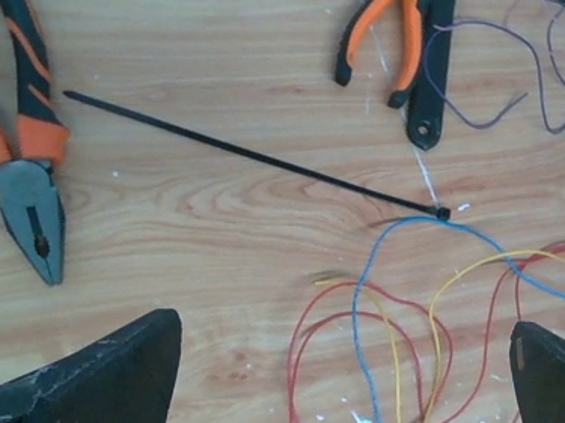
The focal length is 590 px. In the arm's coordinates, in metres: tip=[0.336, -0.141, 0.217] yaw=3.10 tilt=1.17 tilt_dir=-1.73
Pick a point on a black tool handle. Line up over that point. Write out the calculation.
Black tool handle: pixel (424, 118)
Where the gripper would land: (253, 379)
Offset right in the image ≈ 0.102 m
Offset up in the image ≈ 0.178 m
Image right, in the arm's axes = (cos(yaw), sin(yaw)) = (cos(3.10), sin(3.10)) = (-0.999, 0.042)
Image up, in the arm's axes = (-sin(yaw), cos(yaw)) = (-0.042, -0.999)
Move = offset right × image right + offset up × image up = 0.102 × (-0.999, 0.042) + 0.178 × (-0.042, -0.999) = (-0.109, -0.174) m
Goal = tip + move = (0.336, -0.141) + (-0.109, -0.174) = (0.227, -0.315) m
Distance to move = √((-0.109)² + (-0.174)²) = 0.205 m
Lined up before moving (within 0.02 m)? 0.205 ≥ 0.02, so no
